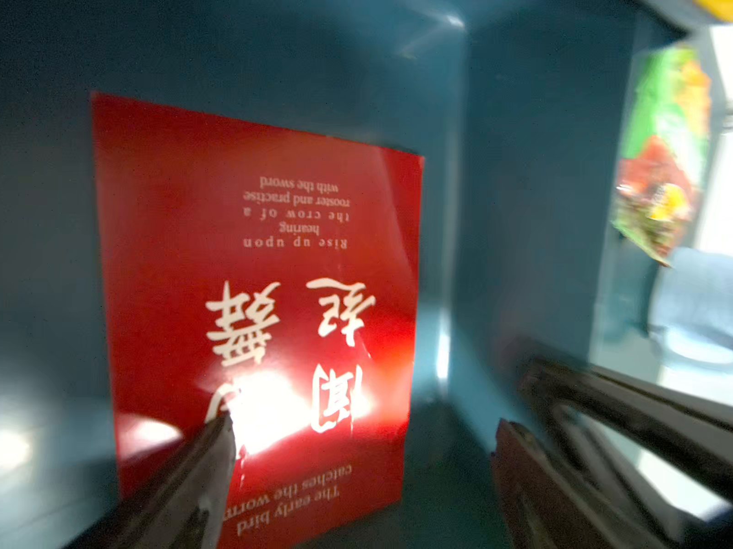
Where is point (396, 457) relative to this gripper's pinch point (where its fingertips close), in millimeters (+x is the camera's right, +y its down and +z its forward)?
(13, 27, 42)

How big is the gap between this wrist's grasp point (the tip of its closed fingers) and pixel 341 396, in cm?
2.4

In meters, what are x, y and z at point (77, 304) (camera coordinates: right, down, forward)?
(-0.071, 0.007, 0.076)

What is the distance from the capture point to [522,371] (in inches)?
4.91

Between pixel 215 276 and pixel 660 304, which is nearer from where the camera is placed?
pixel 215 276

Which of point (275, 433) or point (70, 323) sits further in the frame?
point (275, 433)

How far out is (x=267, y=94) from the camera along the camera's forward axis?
0.294ft

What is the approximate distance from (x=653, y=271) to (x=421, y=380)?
12.55 inches

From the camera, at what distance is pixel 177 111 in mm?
79

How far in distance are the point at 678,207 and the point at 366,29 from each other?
0.259m

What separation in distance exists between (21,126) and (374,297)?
10.1cm

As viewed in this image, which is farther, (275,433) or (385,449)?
(385,449)

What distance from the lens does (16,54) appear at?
0.063 metres

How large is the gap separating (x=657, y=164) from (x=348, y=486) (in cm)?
26.0

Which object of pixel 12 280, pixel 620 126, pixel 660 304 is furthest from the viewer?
pixel 660 304

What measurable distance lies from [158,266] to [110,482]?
58mm

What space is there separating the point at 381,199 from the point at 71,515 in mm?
124

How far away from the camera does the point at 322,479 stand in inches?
4.65

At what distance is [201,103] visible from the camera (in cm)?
8.2

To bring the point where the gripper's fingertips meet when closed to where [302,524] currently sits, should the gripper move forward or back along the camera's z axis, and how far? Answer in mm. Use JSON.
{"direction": "forward", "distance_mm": 20}

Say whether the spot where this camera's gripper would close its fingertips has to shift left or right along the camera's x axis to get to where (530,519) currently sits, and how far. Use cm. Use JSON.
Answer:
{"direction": "right", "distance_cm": 4.3}

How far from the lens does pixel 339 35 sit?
0.319 ft

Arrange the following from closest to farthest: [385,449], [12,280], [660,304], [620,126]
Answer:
[12,280]
[620,126]
[385,449]
[660,304]

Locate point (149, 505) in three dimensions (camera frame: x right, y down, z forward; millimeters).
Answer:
(-47, 47, 68)

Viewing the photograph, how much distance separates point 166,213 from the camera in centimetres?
8.1

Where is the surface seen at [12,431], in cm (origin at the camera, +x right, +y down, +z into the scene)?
(-8.4, 3.5, 7.4)

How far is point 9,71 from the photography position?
63 millimetres
